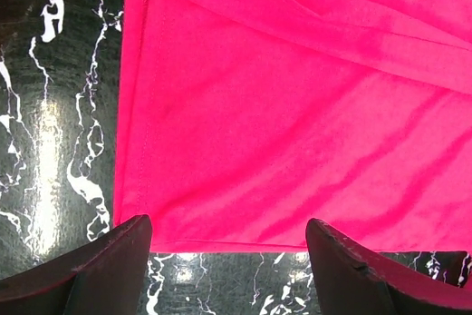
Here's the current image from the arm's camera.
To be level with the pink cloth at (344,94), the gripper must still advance 6.5 in.
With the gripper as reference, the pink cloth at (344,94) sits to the right.
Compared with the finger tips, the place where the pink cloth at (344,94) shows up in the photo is higher.
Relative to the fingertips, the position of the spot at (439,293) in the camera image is lower.
